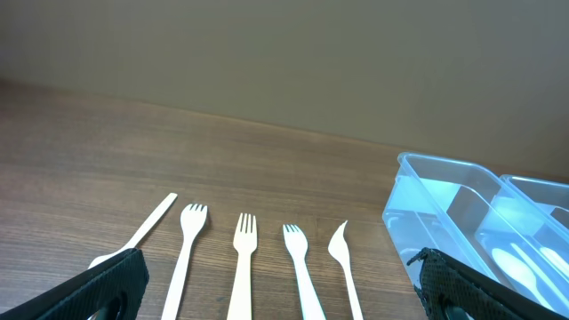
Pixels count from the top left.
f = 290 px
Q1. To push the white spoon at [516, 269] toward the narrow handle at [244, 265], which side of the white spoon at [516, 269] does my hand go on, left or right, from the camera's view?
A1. right

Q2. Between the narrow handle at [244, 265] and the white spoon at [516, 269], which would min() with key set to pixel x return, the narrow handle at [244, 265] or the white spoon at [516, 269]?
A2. the narrow handle

